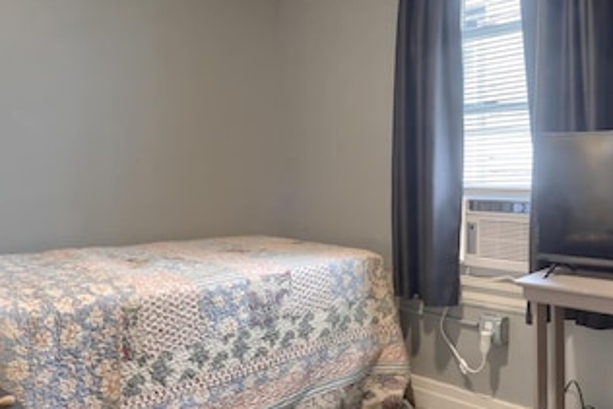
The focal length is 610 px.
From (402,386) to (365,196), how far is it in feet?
3.23

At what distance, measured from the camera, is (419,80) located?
282cm

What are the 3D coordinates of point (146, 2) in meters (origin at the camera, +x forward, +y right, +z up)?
(3.22, -0.79, 1.03)

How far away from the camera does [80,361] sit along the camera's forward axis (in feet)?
6.37

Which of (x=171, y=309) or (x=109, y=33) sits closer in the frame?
(x=171, y=309)

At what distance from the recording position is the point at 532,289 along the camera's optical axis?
2.02 meters

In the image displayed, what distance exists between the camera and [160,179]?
3.31 m

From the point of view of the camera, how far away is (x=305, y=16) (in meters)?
3.53

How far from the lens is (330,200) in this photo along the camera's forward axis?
11.3 ft

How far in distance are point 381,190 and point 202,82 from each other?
3.75 feet

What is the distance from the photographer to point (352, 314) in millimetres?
2714

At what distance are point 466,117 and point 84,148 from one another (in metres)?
1.81

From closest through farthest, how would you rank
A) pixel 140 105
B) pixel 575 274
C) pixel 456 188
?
1. pixel 575 274
2. pixel 456 188
3. pixel 140 105

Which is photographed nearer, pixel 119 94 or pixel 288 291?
pixel 288 291

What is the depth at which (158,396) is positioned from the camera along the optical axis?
209 cm

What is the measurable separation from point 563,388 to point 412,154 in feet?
4.01

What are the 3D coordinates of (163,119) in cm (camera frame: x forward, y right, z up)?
(331, -71, 45)

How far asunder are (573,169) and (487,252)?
27.7 inches

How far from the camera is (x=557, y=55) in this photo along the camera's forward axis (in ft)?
7.49

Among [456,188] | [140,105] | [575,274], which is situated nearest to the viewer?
[575,274]

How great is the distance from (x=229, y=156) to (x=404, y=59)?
1.18m

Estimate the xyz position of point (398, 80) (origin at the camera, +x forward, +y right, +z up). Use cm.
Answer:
(291, 45, 60)
